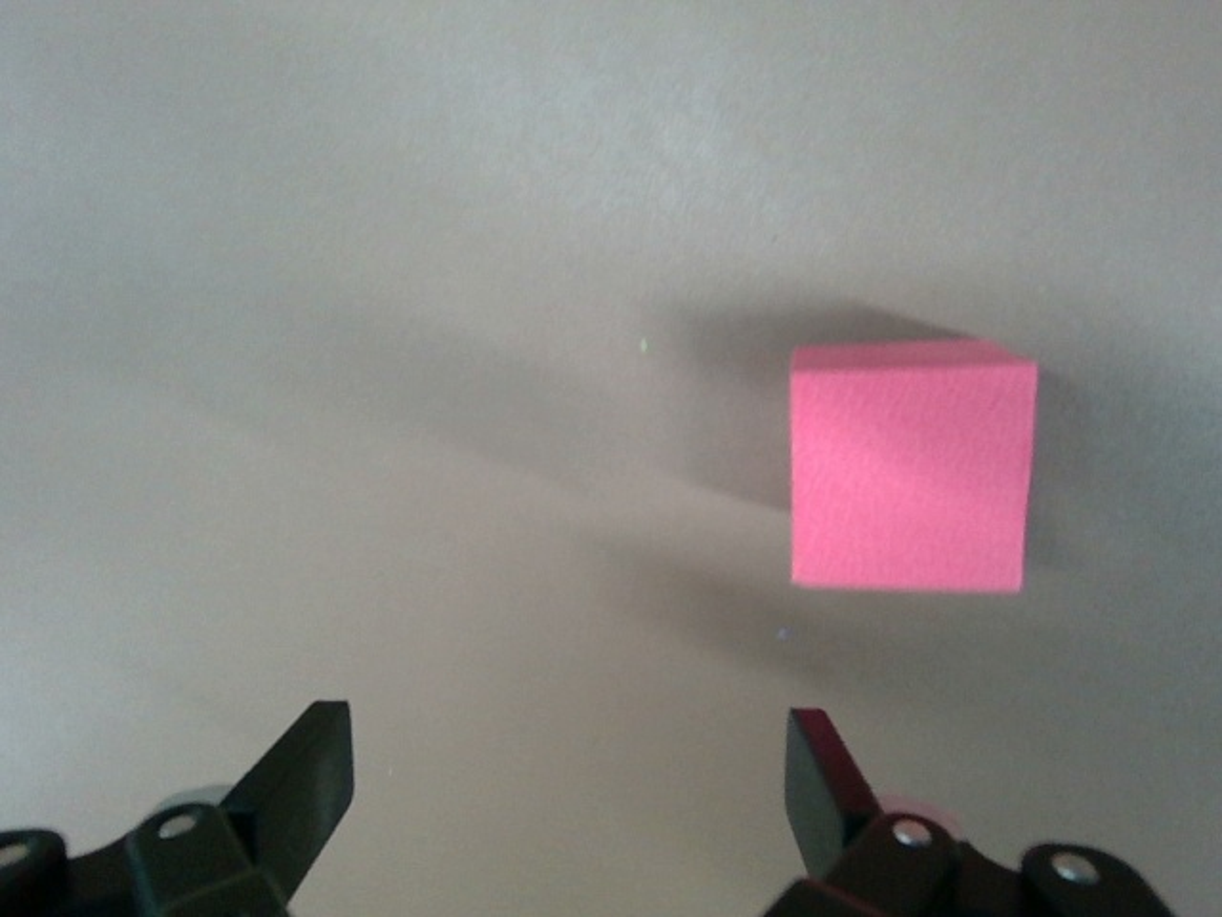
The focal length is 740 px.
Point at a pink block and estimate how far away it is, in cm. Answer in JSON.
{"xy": [913, 430], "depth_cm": 19.1}
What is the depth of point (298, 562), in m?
0.324
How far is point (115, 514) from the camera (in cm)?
34.3
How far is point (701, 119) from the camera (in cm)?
23.7
